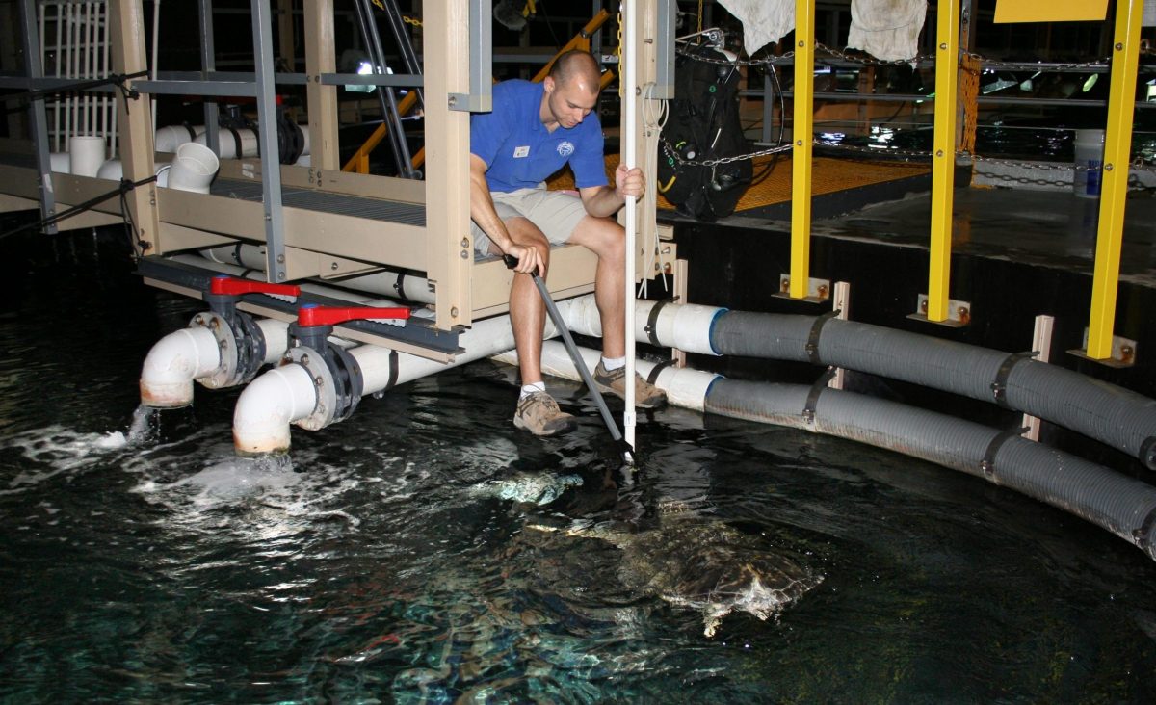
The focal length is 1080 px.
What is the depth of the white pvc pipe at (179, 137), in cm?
730.9
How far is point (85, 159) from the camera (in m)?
6.27
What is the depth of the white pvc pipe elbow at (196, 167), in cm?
535.2
